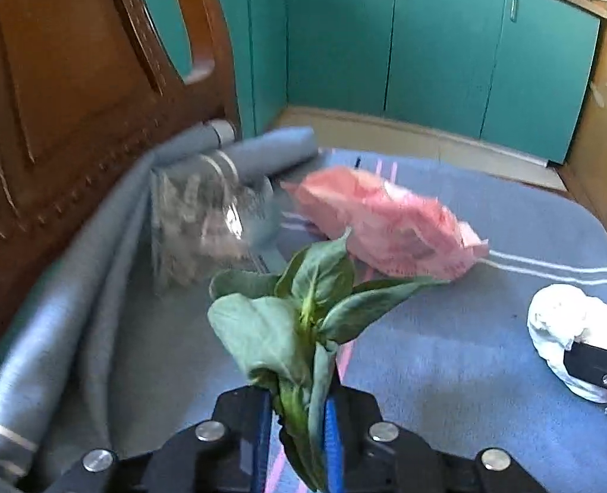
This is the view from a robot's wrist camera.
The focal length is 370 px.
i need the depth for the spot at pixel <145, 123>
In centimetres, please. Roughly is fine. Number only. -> 24
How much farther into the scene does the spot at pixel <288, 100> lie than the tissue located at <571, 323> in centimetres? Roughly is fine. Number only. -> 138
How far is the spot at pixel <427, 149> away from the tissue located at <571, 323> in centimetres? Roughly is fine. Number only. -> 132
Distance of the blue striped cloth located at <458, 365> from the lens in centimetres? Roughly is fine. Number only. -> 19
